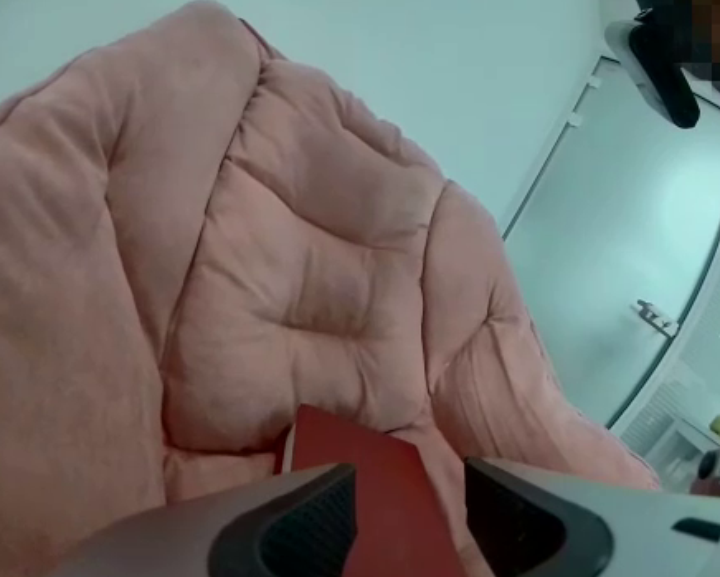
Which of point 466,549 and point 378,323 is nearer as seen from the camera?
point 466,549

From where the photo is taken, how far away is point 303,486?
66 millimetres

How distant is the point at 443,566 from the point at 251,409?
0.236 metres

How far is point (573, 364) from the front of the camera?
77.7 centimetres

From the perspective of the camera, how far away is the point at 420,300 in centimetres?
41.3

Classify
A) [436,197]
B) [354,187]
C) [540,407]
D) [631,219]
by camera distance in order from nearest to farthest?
[540,407] < [354,187] < [436,197] < [631,219]

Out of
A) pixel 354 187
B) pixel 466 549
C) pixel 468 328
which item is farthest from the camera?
pixel 468 328

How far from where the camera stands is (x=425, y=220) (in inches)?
17.25

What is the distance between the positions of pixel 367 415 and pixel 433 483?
0.406ft

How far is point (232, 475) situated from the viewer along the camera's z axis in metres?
0.174

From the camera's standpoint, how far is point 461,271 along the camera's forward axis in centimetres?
41.4

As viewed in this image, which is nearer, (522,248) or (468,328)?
(468,328)

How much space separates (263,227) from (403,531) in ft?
1.100

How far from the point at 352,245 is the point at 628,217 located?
47.49 inches

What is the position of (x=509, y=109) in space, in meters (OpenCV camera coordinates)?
(0.467, -0.635, 0.687)

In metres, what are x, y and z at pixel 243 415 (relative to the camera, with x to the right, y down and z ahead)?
(-0.112, 0.112, 0.208)

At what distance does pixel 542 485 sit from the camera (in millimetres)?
45

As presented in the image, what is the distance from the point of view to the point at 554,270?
90.1 cm

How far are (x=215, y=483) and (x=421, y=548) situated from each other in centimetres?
19.1

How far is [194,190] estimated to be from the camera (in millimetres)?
208

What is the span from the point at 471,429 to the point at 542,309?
0.906m

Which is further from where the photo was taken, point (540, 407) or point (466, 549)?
point (540, 407)

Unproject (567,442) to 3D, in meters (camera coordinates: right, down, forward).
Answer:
(0.245, 0.179, 0.197)
